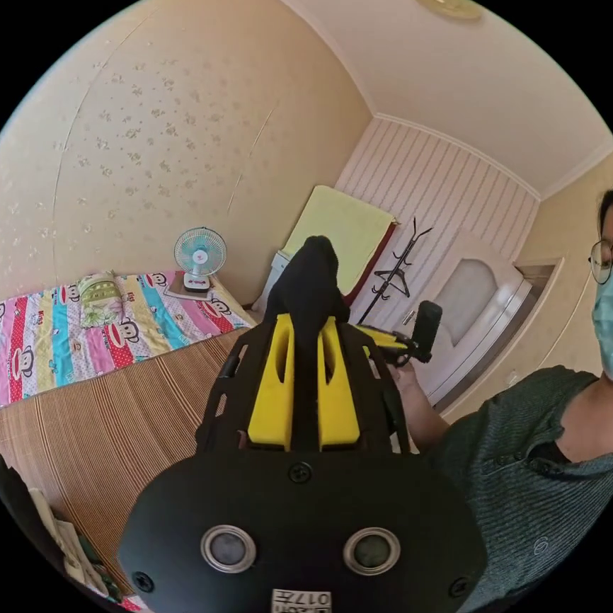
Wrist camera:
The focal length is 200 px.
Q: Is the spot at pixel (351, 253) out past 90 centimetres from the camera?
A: Yes.
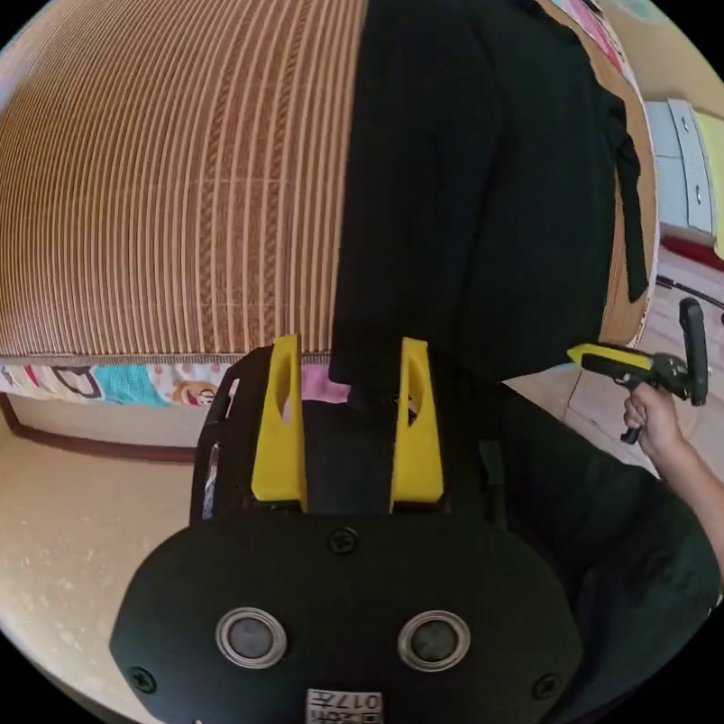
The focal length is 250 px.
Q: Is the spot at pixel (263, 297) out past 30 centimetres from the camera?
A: No.
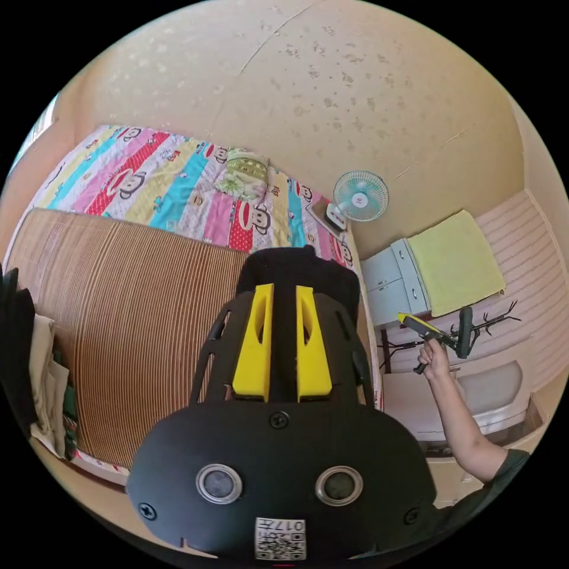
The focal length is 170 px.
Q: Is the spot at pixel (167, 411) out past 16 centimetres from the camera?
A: Yes.
